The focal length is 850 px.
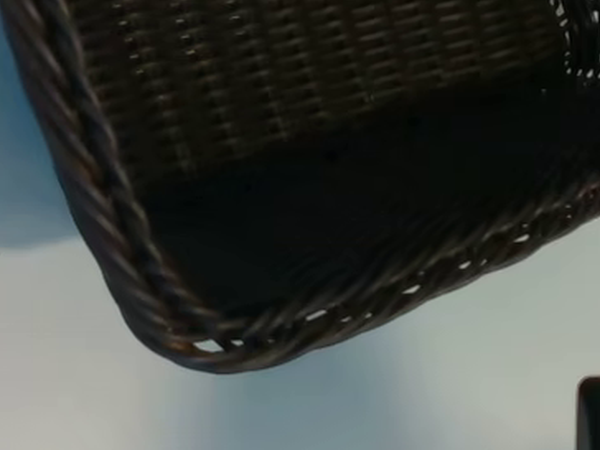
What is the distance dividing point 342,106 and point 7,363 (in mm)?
155

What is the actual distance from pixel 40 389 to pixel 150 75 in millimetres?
115

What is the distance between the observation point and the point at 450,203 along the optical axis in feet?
0.929

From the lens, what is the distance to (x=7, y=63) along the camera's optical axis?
301 millimetres

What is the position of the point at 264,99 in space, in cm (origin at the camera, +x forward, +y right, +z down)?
(33.4, -1.4, -4.9)

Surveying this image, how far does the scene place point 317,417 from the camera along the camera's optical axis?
36.9 centimetres

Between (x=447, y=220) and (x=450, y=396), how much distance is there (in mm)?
158

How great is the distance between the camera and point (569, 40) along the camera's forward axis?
1.300 ft

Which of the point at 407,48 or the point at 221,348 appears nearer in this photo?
the point at 221,348

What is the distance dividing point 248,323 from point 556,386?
26.7cm

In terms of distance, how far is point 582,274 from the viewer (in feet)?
1.465

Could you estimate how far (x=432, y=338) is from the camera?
39.9cm

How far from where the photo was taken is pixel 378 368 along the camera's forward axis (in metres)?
0.384

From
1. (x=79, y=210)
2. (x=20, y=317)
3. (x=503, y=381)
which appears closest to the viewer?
(x=79, y=210)

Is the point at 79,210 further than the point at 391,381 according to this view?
No

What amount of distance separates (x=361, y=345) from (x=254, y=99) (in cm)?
12.0

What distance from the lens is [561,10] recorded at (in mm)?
394

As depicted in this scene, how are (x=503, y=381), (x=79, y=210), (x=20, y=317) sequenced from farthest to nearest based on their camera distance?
(x=503, y=381) > (x=20, y=317) > (x=79, y=210)

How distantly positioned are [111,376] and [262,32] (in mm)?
140

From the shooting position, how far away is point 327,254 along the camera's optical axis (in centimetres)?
26.4

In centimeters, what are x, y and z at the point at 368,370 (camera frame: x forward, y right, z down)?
(38.1, 3.0, 6.3)

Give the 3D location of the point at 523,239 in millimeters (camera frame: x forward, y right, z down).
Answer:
(274, 73, 5)

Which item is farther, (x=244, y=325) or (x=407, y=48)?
(x=407, y=48)
